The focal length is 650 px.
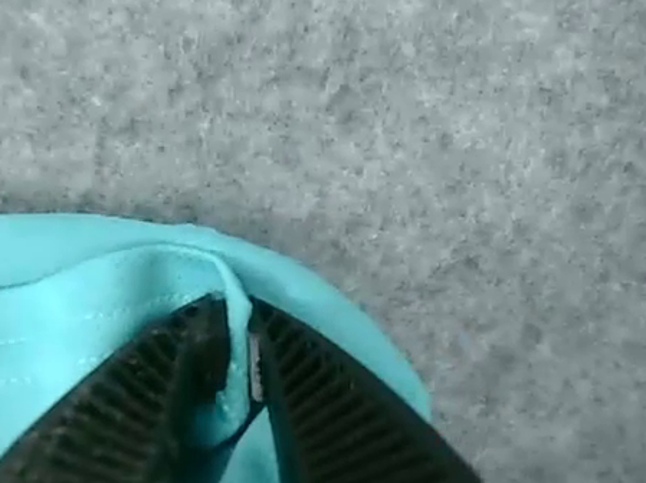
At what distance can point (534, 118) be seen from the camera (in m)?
0.14

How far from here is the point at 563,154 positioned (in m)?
0.14

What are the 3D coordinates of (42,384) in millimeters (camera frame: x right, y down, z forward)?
(-54, 27, 122)

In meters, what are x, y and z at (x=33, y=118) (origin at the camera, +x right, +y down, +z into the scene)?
(-0.058, -0.025, 0.127)

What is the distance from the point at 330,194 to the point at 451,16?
0.143 feet

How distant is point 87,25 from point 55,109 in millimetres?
18

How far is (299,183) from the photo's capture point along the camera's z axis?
0.444 feet

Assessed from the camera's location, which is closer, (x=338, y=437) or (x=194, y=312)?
(x=338, y=437)

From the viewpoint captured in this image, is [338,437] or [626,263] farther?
[626,263]

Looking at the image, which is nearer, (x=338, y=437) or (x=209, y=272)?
(x=338, y=437)

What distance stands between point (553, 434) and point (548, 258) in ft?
0.13

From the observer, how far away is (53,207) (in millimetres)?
130

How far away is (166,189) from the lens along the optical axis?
13.2 centimetres

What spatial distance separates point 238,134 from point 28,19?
0.153 ft

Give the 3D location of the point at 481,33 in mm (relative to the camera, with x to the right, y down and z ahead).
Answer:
(32, -43, 136)

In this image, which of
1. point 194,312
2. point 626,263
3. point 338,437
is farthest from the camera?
point 626,263

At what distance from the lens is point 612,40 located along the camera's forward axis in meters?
0.14

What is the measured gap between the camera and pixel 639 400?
0.15 metres

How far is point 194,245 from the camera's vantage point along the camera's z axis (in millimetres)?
125

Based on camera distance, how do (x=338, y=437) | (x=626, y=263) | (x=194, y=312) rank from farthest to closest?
(x=626, y=263) > (x=194, y=312) > (x=338, y=437)

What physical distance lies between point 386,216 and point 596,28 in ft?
0.19

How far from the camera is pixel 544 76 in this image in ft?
0.46

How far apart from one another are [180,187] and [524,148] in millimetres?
72
